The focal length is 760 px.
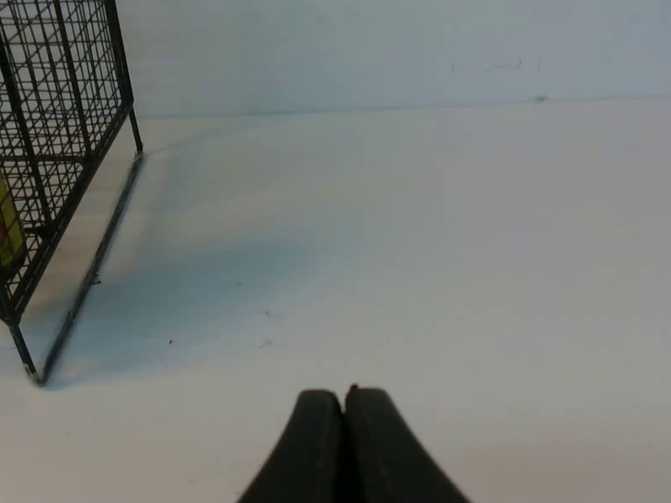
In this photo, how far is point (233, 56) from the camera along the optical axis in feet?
1.87

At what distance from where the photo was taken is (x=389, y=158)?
534mm

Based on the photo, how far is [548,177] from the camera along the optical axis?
0.51 meters

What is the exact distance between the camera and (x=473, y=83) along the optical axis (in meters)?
0.59

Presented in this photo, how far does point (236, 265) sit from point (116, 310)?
7.1cm

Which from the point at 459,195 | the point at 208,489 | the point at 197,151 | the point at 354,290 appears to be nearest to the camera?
the point at 208,489

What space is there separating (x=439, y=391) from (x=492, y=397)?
23 millimetres

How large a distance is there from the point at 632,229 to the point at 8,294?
1.109 ft

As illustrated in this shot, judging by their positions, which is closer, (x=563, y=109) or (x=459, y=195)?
(x=459, y=195)

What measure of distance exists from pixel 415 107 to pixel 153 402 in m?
0.35

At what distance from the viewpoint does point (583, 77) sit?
0.59 meters

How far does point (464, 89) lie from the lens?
59.1 centimetres

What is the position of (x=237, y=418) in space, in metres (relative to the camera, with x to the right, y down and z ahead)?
(-0.042, 0.072, 0.330)

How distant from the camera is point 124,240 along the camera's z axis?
1.479 feet

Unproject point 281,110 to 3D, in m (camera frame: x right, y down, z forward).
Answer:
(-0.042, -0.111, 0.597)

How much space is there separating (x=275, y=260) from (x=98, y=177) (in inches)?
6.45

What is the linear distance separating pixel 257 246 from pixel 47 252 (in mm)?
122

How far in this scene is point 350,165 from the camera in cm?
52.5

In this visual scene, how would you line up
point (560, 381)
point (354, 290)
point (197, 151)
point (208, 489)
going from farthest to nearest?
point (197, 151)
point (354, 290)
point (560, 381)
point (208, 489)

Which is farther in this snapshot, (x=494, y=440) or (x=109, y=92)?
(x=109, y=92)

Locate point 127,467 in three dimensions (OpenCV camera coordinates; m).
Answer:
(-0.084, 0.088, 0.309)

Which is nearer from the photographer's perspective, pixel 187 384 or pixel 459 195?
pixel 187 384

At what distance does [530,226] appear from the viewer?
456 millimetres
